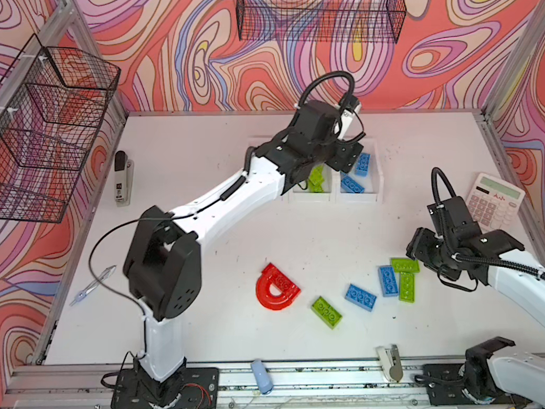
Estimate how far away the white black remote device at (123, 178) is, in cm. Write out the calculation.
Endpoints: (123, 149), (123, 206)
True span ≈ 16.1 cm
Span in the image = 206 − 149 = 57 px
Focal length ≈ 380 px
Depth = focal length × true span ÷ span in the image = 380 × 16.1 ÷ 57 = 107.3 cm
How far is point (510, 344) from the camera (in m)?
0.661
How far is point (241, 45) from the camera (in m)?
1.112
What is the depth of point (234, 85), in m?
1.208
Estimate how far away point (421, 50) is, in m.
1.125
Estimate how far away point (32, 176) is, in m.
0.757
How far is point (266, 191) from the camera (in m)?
0.586
